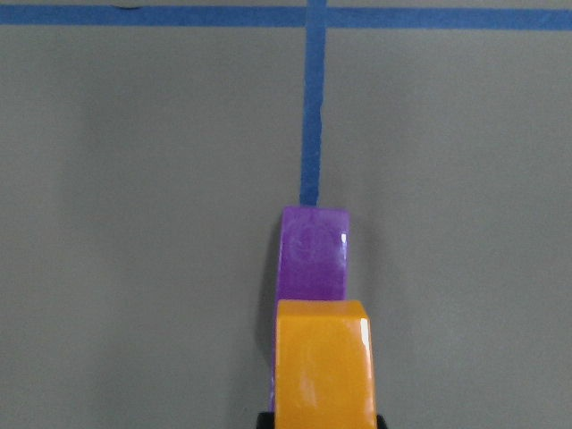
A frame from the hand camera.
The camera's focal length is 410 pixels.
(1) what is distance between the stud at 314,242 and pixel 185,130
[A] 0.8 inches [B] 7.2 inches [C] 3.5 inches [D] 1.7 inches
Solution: [C] 3.5 inches
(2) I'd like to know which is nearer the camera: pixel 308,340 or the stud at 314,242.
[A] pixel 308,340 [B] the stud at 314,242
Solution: [A] pixel 308,340
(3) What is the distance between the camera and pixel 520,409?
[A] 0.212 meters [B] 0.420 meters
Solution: [A] 0.212 meters
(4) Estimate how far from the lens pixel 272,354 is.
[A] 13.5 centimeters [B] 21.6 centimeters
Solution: [B] 21.6 centimeters
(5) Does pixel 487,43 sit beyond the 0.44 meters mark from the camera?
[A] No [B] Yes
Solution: [A] No
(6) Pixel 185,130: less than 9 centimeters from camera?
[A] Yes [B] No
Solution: [B] No
